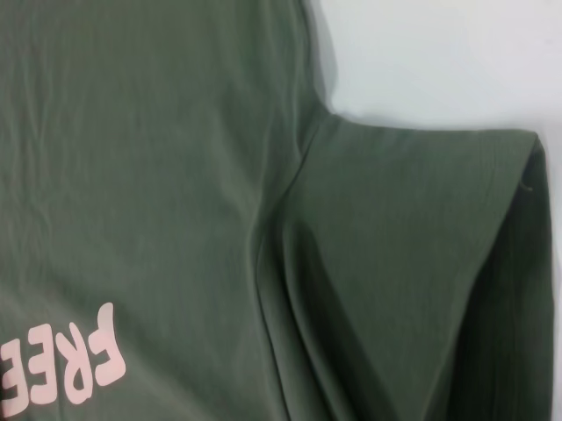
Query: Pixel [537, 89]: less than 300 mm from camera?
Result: yes
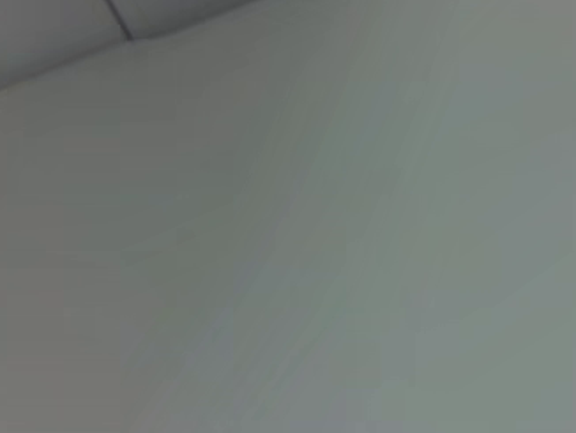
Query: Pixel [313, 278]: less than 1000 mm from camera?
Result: yes
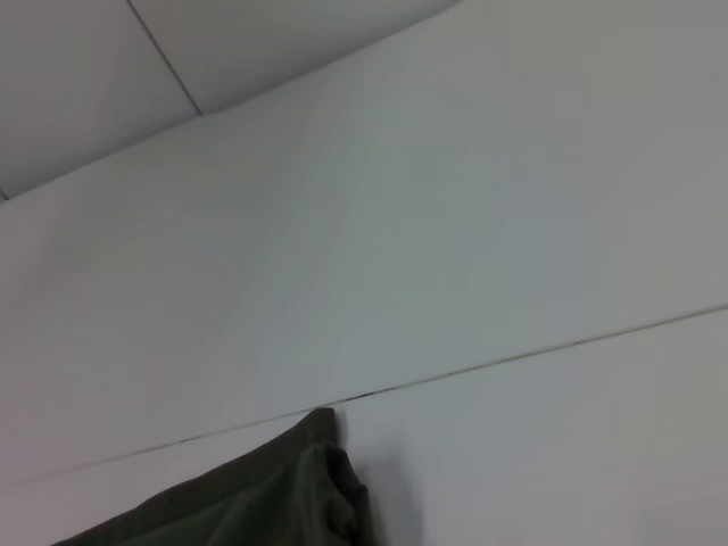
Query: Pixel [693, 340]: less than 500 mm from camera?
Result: yes
